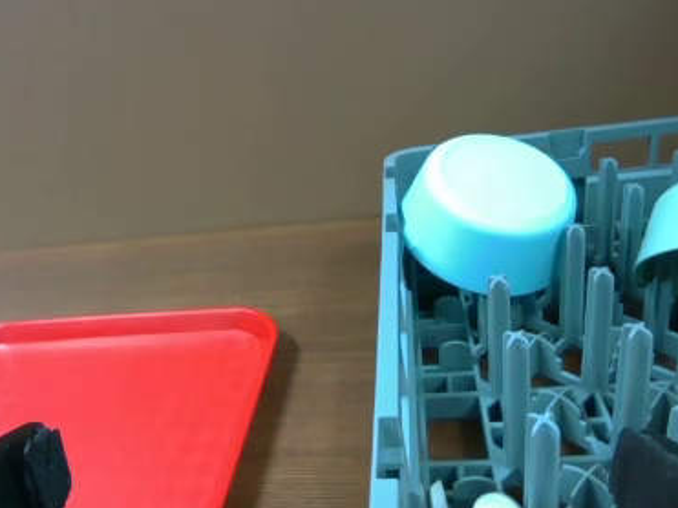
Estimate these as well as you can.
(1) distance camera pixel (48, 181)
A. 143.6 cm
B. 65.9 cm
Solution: B. 65.9 cm
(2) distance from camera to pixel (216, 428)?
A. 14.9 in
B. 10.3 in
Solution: A. 14.9 in
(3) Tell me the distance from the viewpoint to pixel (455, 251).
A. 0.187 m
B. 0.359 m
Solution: B. 0.359 m
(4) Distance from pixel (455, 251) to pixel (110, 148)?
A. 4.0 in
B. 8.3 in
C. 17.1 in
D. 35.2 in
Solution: C. 17.1 in
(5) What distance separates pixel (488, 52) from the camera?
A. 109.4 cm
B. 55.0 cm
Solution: B. 55.0 cm
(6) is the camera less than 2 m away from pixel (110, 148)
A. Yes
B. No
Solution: A. Yes
